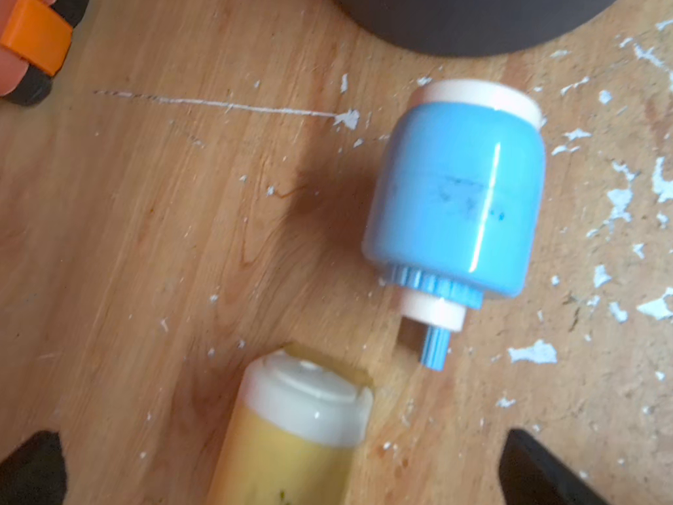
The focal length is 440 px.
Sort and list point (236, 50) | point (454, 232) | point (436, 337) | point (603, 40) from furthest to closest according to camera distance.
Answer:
point (236, 50) → point (603, 40) → point (436, 337) → point (454, 232)

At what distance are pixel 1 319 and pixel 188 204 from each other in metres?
0.142

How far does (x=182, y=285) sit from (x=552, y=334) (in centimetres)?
18.6

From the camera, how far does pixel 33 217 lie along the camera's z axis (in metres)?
0.263

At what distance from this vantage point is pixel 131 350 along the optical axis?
24.5cm

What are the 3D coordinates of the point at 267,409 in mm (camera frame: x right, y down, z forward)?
(-24, 48, 150)

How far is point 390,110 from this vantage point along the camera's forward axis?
0.240 metres

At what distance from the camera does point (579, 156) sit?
0.742ft

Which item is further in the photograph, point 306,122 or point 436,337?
point 306,122

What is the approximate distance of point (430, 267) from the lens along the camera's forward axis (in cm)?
15.0

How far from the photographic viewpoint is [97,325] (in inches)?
9.84

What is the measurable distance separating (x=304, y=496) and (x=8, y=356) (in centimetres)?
22.0

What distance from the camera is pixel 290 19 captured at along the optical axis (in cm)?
25.3

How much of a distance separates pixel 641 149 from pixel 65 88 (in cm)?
33.3

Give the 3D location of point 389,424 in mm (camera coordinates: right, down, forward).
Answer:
(23, 75, 225)

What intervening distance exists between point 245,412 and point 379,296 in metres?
0.098

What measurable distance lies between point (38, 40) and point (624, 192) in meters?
0.332

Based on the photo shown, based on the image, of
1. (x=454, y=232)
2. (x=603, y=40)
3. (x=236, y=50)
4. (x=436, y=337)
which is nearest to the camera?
(x=454, y=232)

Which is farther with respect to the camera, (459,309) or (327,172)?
(327,172)

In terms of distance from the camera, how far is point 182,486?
0.235 metres

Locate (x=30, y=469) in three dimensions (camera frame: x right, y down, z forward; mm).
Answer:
(-56, 37, 77)

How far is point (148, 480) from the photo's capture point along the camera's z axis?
0.237 meters

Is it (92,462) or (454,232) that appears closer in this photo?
(454,232)
